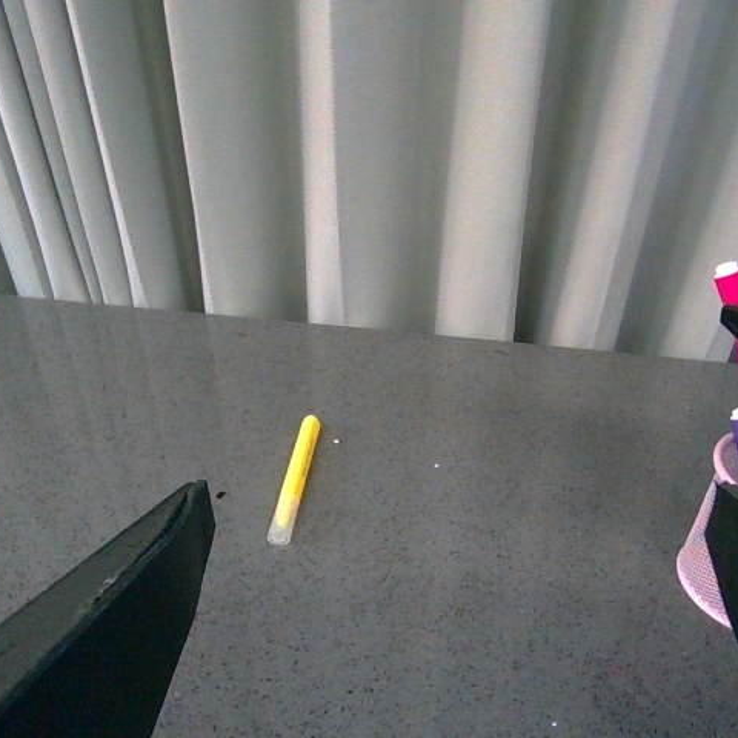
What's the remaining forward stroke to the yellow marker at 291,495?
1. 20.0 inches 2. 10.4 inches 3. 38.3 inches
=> 2
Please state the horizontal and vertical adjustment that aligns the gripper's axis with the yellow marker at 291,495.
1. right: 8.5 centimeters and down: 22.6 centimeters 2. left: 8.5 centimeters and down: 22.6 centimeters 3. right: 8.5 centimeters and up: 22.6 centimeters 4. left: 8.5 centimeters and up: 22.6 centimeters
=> 2
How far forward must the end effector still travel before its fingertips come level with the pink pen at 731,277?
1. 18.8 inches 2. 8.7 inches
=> 2
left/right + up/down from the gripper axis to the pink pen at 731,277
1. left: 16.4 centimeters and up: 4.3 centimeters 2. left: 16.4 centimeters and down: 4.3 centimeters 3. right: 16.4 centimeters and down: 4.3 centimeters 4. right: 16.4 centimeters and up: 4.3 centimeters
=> 3
